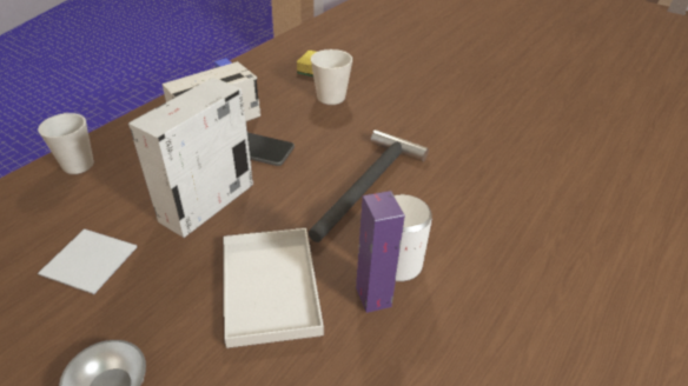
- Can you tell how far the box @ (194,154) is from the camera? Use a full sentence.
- The box @ (194,154) sits 755mm from the camera.
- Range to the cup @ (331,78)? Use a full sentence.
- The cup @ (331,78) sits 1076mm from the camera.
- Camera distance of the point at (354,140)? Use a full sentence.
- In camera coordinates, the point at (354,140) has a depth of 1024mm.
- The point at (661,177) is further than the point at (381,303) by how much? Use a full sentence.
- The depth of the point at (661,177) exceeds that of the point at (381,303) by 260mm.
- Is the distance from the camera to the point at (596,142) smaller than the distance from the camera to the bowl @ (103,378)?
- No
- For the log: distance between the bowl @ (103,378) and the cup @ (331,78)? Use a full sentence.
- Measured point to point, the bowl @ (103,378) and the cup @ (331,78) are 710mm apart.
